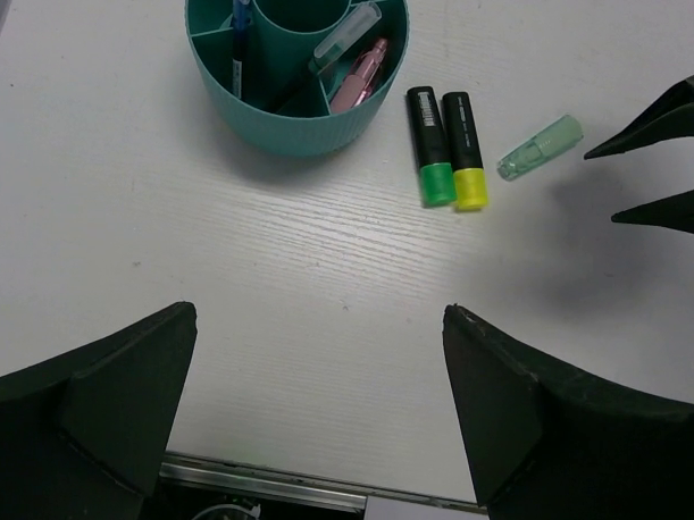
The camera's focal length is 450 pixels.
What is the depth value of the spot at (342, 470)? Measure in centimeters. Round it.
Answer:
35
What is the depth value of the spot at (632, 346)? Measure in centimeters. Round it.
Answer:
40
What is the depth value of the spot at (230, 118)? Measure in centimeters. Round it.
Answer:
33
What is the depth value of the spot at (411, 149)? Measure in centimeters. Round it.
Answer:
39
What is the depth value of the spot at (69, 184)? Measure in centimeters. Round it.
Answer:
35
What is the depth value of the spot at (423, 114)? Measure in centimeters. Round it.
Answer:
39
